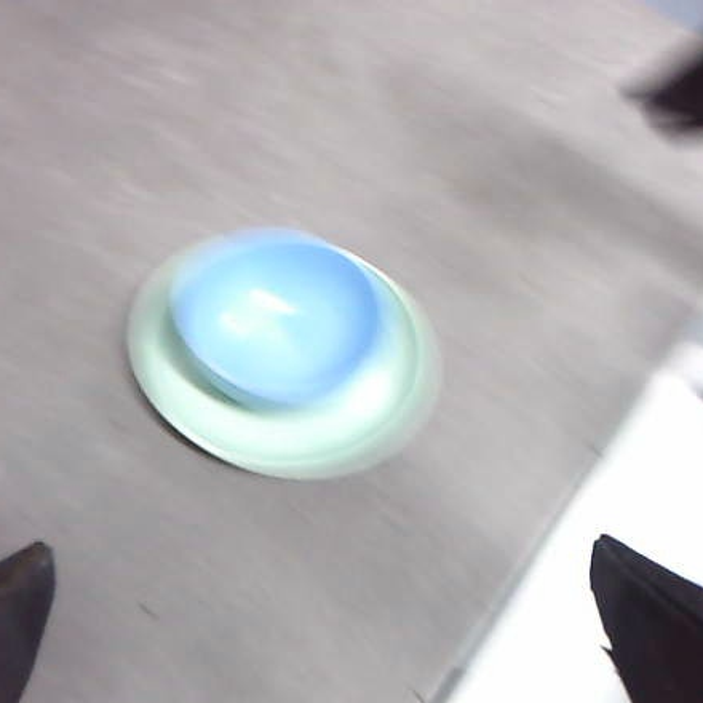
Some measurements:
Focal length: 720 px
1. Closer to the TCP: the blue bowl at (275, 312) or the green plate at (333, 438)?
the green plate
